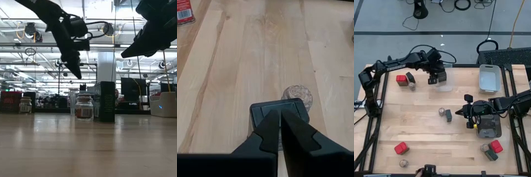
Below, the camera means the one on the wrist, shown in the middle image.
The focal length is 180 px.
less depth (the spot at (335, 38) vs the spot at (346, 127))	the spot at (346, 127)
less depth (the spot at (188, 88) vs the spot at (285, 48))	the spot at (188, 88)
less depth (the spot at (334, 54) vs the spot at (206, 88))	the spot at (206, 88)
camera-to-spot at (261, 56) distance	346 millimetres
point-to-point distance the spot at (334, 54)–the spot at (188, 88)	291 millimetres
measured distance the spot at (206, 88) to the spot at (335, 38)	306 millimetres
